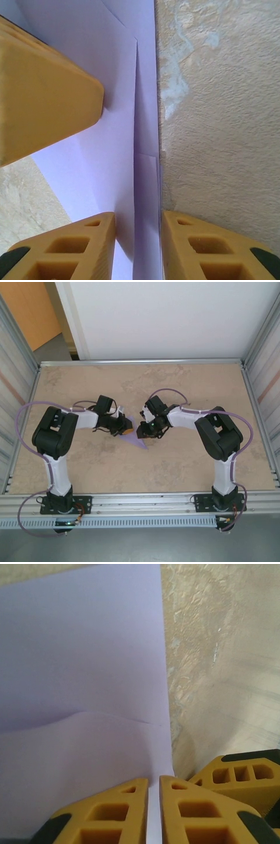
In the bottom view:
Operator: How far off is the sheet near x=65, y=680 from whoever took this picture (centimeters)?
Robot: 5.4cm
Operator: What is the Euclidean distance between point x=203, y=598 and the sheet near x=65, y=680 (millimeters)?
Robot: 63mm
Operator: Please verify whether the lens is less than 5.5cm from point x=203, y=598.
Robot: no
